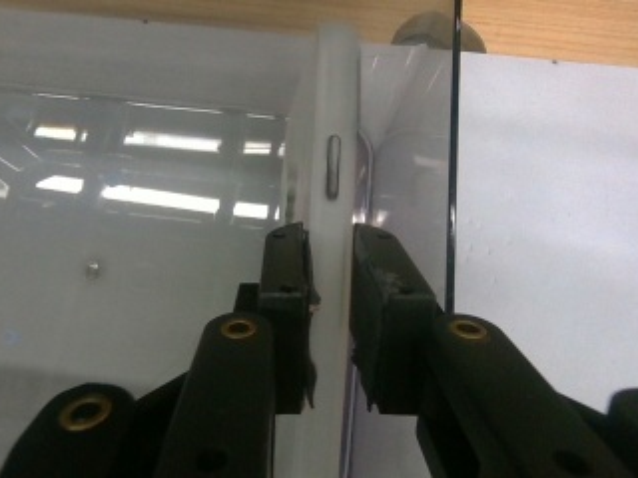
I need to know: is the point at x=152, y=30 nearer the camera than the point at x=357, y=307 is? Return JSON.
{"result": false}

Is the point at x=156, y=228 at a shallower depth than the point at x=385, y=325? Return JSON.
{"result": false}

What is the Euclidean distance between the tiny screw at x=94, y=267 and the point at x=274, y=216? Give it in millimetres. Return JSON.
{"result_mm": 79}

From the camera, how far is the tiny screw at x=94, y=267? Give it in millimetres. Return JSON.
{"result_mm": 175}

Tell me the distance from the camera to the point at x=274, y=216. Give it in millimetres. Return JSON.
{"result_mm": 187}

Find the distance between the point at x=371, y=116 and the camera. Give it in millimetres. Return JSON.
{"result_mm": 200}

